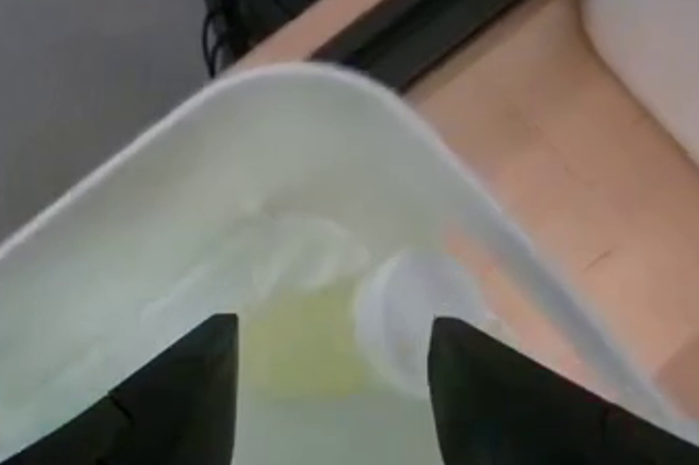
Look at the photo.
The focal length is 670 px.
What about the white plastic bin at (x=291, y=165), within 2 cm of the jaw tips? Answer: No
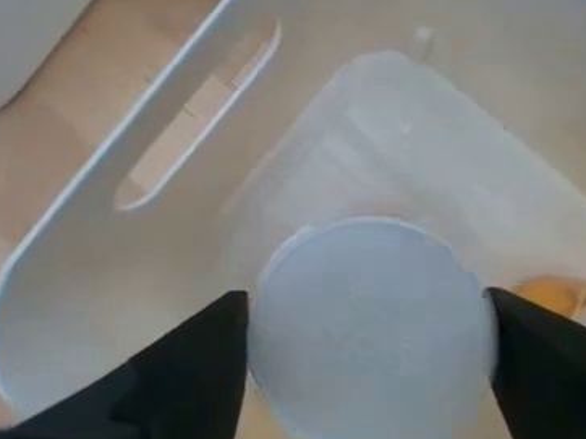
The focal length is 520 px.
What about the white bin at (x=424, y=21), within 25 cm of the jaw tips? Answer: Yes
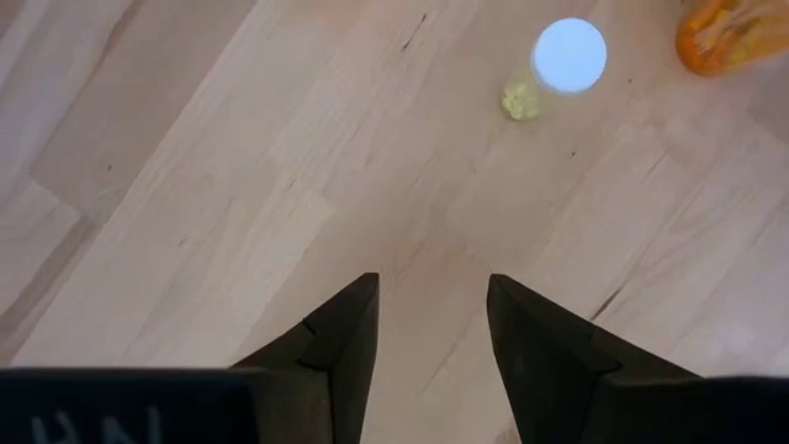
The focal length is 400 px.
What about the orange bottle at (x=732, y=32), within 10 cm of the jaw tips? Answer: No
